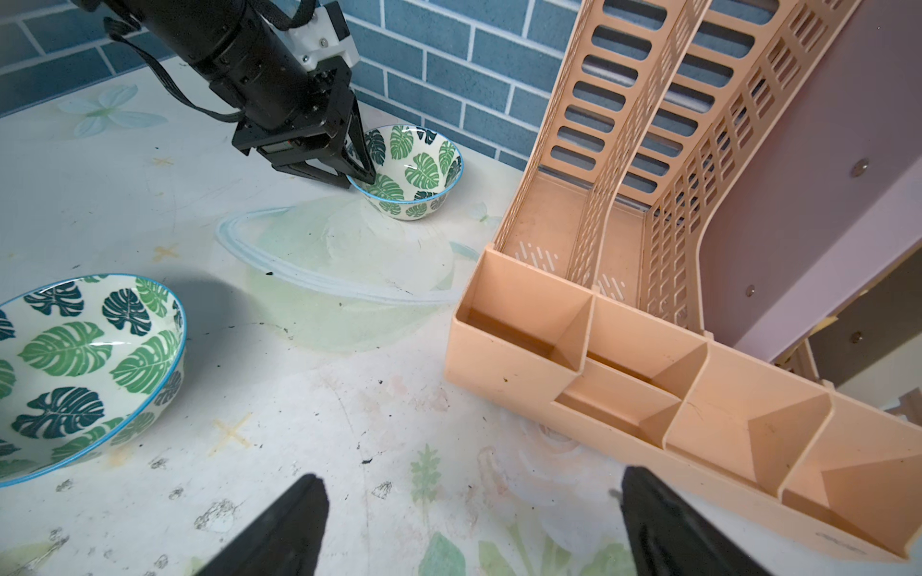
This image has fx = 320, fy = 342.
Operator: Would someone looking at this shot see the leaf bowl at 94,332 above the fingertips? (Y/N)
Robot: Y.
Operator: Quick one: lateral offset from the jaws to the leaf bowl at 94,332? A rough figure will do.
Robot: 10 inches left, roughly.
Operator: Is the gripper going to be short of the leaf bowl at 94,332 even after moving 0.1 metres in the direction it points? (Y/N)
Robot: Y
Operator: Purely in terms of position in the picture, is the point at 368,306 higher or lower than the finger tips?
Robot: The point at 368,306 is higher in the picture.
